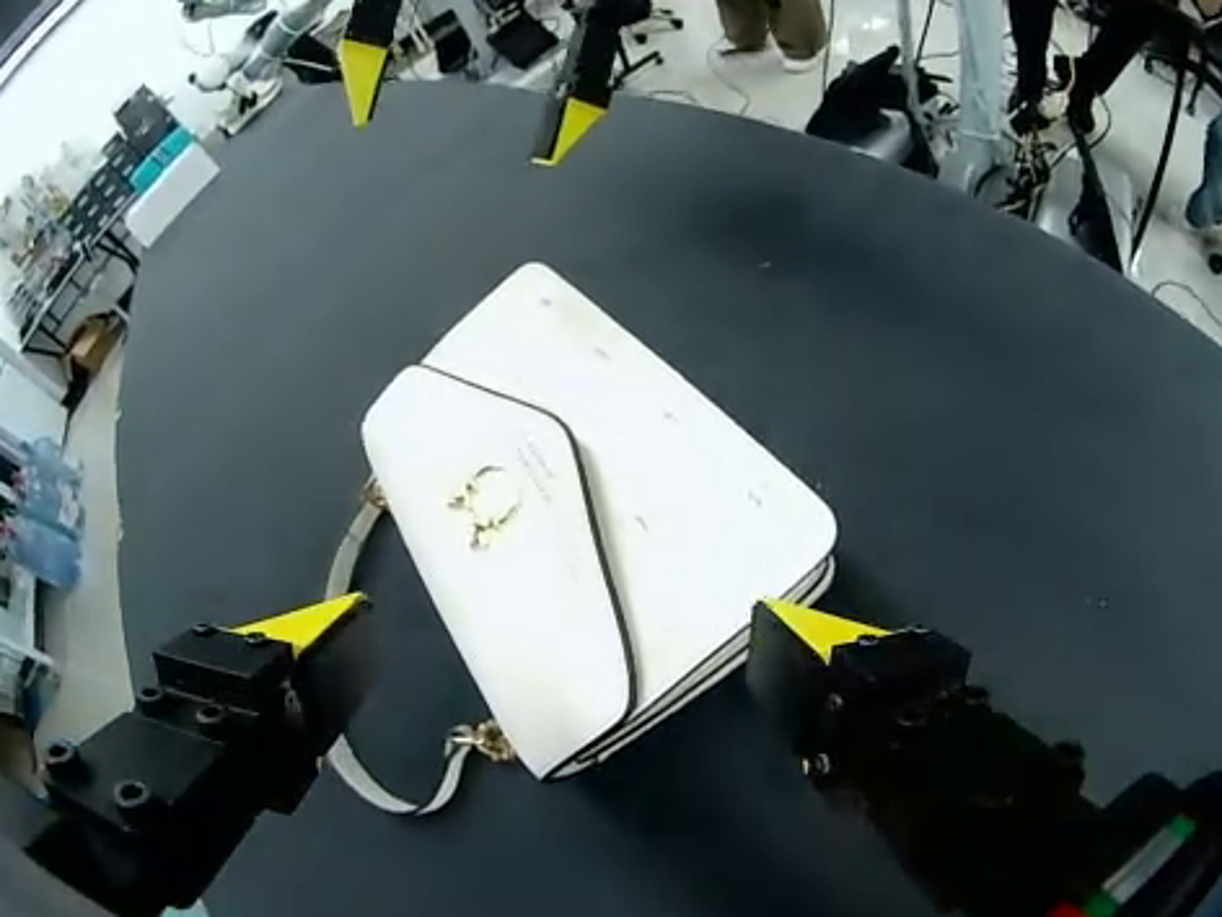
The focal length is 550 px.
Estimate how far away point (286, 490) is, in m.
0.354
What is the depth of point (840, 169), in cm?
30.7
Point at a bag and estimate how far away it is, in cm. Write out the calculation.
Position in the image: (599, 503)
Edges: (443, 624), (707, 398)
Apparent size = √((707 - 443)² + (624 - 398)²) = 348 px
Actual size ≈ 13.3 cm
Distance from the camera = focal length · actual size / apparent size = 550 · 13.3 / 348 = 21.0 cm
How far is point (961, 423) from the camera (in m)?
0.201
